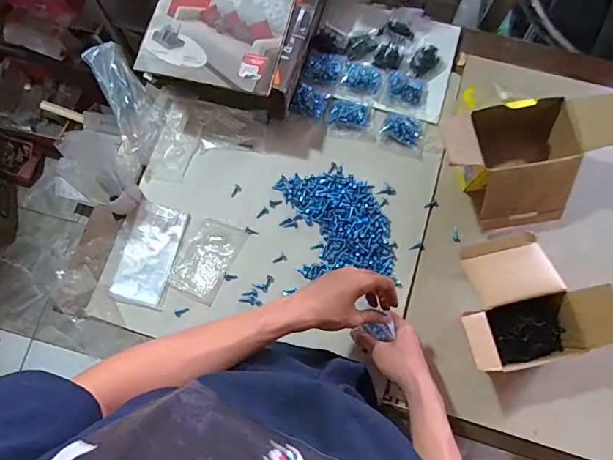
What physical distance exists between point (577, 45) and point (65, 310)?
42.36 inches

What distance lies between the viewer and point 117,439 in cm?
23.0

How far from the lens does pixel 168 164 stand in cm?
70.7

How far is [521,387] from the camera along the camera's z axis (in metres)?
0.64

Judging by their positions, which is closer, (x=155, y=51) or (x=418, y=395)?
(x=418, y=395)

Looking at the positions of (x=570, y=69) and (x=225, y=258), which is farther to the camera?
(x=570, y=69)

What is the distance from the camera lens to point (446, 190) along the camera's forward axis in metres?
0.71

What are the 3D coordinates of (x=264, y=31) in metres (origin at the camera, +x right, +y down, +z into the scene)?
(-0.066, -0.306, 0.655)

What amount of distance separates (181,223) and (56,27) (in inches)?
40.27

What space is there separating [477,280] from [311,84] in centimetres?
41.0

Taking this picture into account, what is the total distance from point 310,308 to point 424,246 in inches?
11.02

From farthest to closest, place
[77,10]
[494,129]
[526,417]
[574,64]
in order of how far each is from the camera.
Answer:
[77,10] → [574,64] → [494,129] → [526,417]

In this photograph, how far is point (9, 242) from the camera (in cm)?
143.5

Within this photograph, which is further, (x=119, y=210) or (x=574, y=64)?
(x=574, y=64)

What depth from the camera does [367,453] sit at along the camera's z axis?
31.2 centimetres

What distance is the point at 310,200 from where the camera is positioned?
2.269 ft

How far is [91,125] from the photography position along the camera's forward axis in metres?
1.37

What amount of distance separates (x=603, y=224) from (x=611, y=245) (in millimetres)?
35

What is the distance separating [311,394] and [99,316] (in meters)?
0.46

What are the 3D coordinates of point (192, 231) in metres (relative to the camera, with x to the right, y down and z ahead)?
(-0.185, 0.002, 0.685)

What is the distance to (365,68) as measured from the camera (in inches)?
28.64

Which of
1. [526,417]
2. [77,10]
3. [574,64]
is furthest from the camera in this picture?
[77,10]

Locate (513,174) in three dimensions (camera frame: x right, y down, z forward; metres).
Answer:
(0.291, -0.078, 0.611)
